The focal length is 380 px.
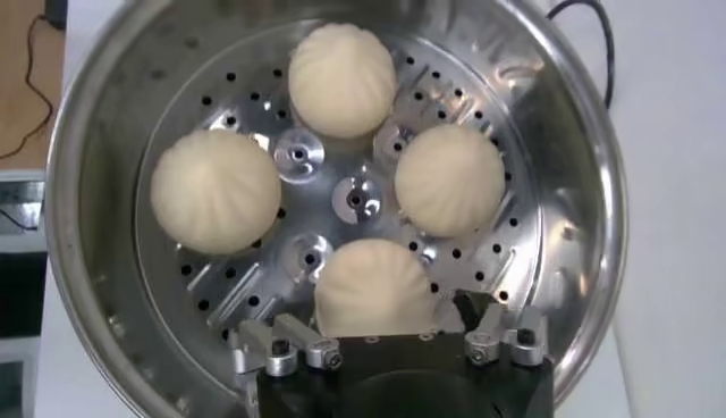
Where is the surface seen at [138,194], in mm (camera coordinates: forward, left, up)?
(230, 140, 11)

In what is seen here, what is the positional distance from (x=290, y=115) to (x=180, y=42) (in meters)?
0.08

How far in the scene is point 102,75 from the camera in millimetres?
182

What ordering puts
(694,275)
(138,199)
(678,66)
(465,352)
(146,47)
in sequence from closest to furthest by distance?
(465,352), (146,47), (138,199), (694,275), (678,66)

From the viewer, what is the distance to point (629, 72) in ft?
1.59

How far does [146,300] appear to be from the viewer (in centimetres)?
21.6

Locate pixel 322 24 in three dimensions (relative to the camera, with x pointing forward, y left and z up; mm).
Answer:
(276, 33, 139)

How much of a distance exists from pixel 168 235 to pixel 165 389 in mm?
95

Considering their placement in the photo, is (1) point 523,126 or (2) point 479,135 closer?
(2) point 479,135

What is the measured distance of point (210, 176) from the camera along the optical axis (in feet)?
0.66

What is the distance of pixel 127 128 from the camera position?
215 millimetres

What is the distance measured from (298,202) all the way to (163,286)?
0.319ft

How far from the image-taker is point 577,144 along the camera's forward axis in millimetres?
221

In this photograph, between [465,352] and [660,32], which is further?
[660,32]

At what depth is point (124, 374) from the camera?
0.16 metres

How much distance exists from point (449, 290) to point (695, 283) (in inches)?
15.04

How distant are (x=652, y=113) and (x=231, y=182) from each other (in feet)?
1.75

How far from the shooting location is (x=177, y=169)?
7.95 inches

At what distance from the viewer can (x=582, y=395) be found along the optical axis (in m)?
0.41

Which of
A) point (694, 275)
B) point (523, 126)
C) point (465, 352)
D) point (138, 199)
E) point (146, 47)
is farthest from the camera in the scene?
point (694, 275)

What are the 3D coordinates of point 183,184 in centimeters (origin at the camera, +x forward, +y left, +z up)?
(20.1, 9.9, 1.5)

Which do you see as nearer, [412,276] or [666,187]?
[412,276]

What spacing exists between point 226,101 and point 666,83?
55.5 centimetres
